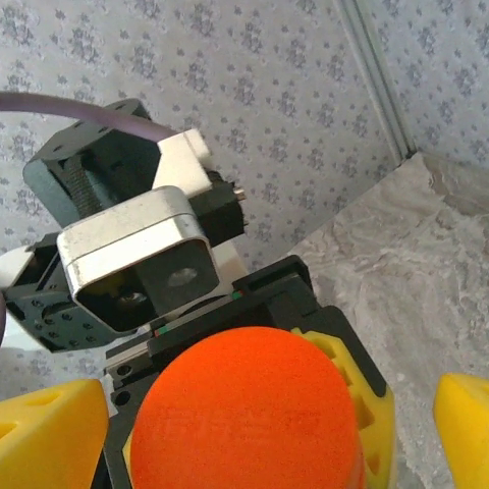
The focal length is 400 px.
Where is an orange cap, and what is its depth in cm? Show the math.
Location: (250, 410)
Edge pixels: (141, 408), (352, 408)
Size in pixels = 352 - 141 = 211 px
Actual size ~ 4.4 cm
Depth = focal length * actual size / size in pixels = 400 * 4.4 / 211 = 8.3 cm
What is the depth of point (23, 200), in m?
0.648
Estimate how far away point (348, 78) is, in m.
0.765
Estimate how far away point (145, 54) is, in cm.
62.4
